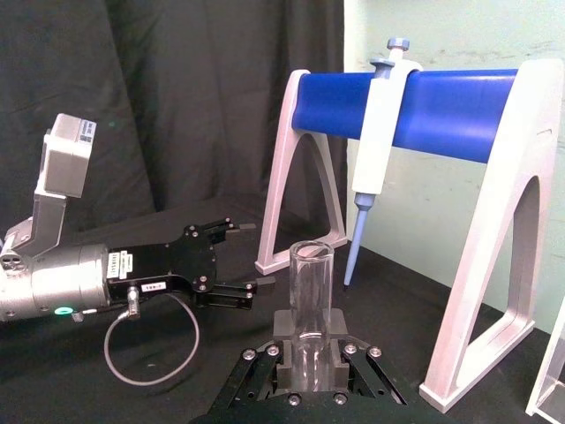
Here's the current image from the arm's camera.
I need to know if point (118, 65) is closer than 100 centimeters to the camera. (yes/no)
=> Yes.
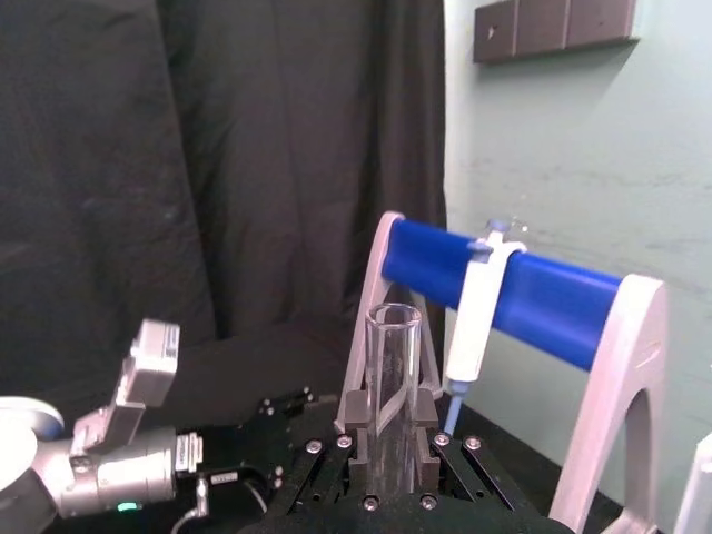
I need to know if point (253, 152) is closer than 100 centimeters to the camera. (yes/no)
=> Yes.
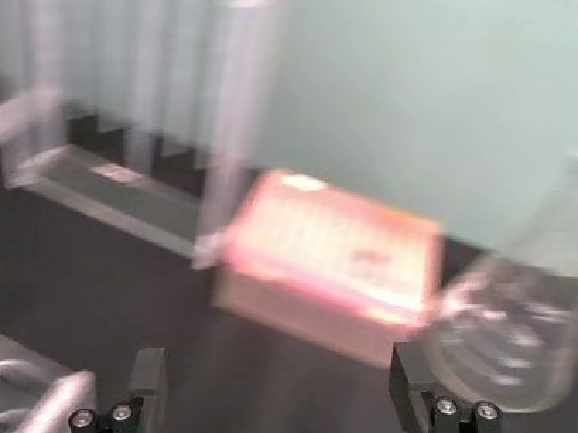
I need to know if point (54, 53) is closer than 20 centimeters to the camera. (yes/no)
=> No.
